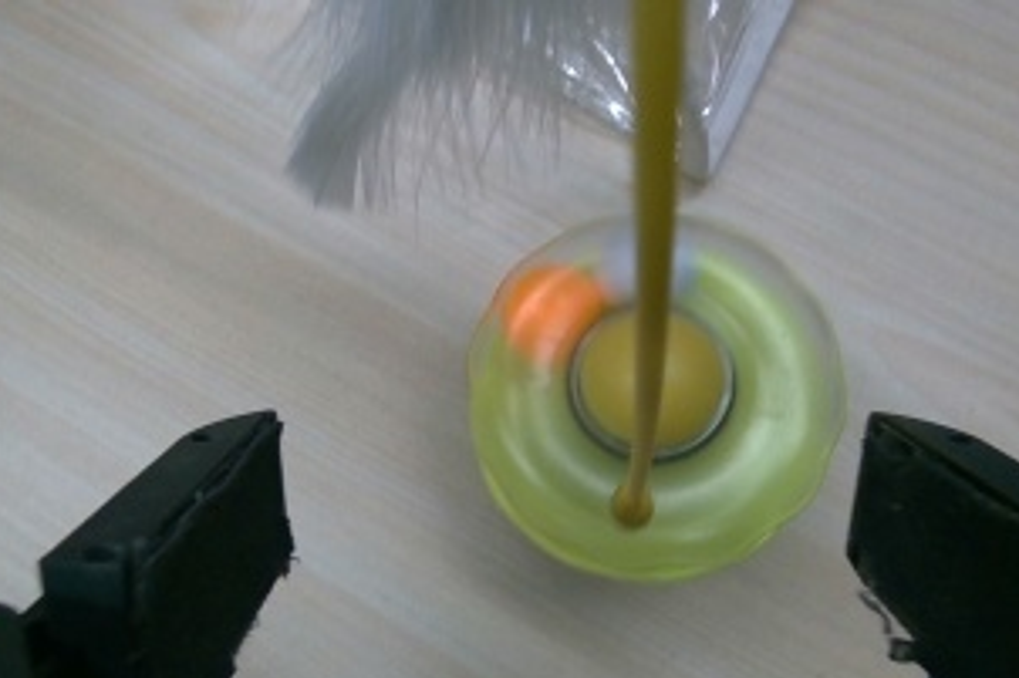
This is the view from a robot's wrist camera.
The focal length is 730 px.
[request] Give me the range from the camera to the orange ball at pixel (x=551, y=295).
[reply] Roughly 17.2 cm
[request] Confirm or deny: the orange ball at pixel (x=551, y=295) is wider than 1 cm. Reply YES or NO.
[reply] YES
